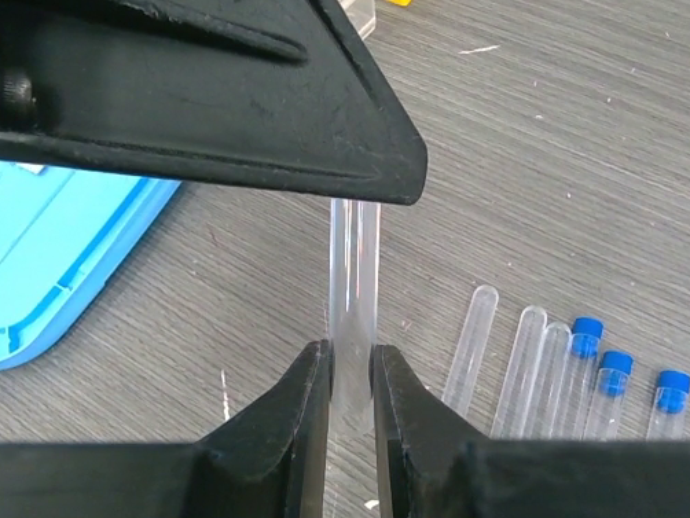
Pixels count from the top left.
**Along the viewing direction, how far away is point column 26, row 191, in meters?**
roughly 0.32 meters

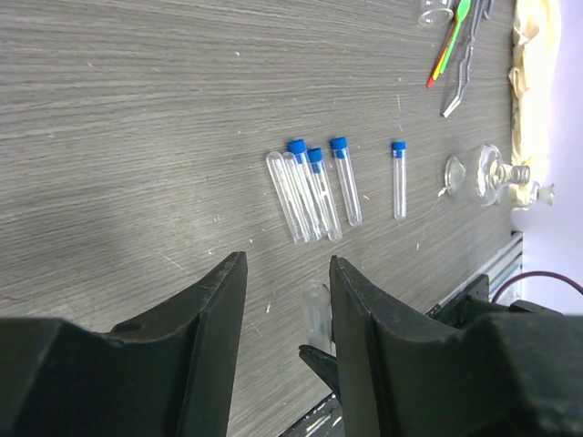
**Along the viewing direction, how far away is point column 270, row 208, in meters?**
roughly 0.27 meters

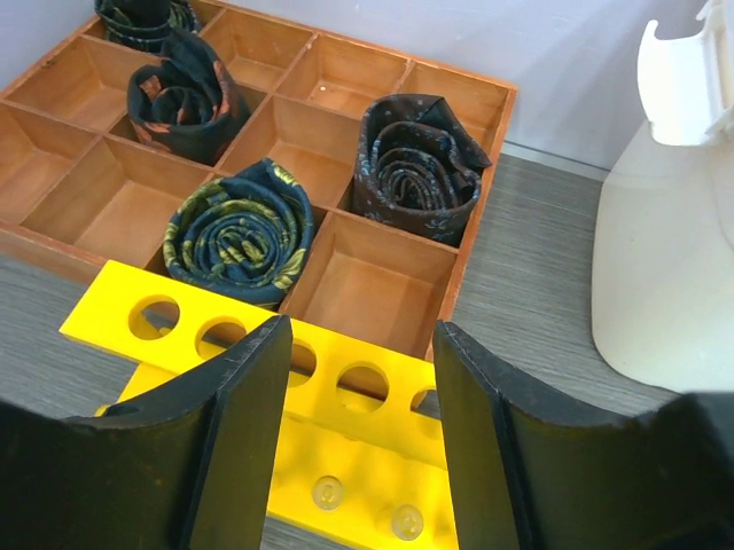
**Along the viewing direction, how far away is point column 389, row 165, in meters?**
roughly 0.31 meters

